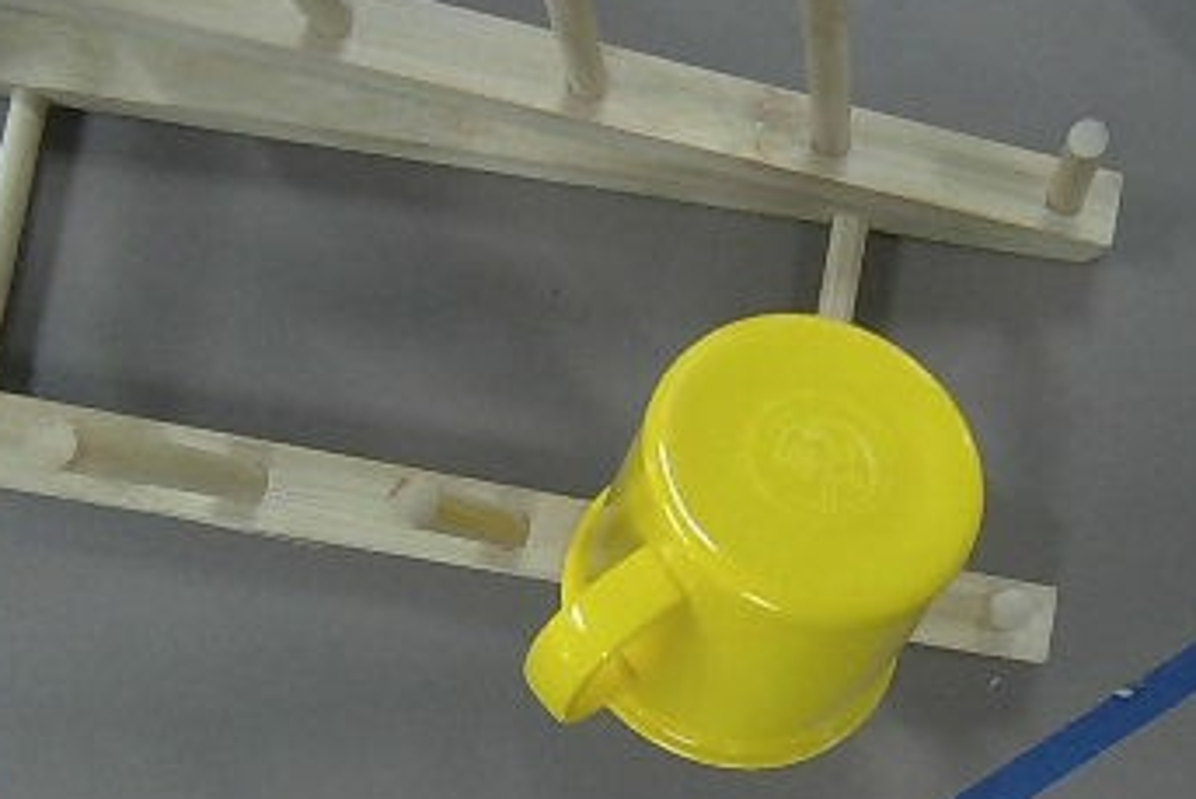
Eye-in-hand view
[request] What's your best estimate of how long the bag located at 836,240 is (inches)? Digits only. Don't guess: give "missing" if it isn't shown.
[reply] missing
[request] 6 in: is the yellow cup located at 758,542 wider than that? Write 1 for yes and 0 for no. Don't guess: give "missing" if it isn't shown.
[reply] 0
